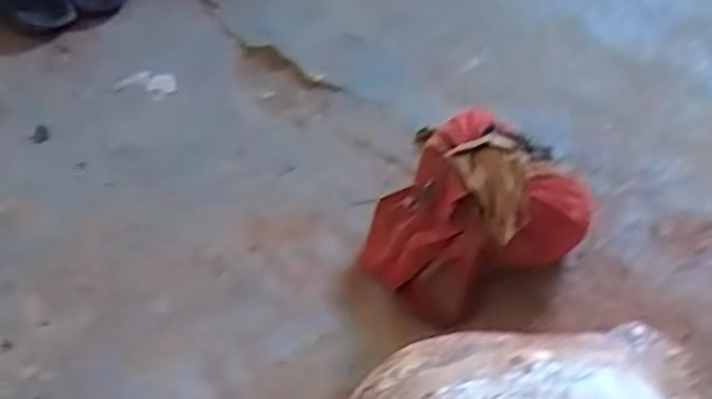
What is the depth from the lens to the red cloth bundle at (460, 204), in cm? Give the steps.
Opposite edges: (545, 149), (410, 309)
Physical size across the line of sight ≈ 19.0 cm
Apparent size = √((545 - 410)² + (309 - 149)²) = 209 px
Focal length ≈ 760 px
Depth = focal length × physical size / apparent size = 760 × 19.0 / 209 = 69.1 cm
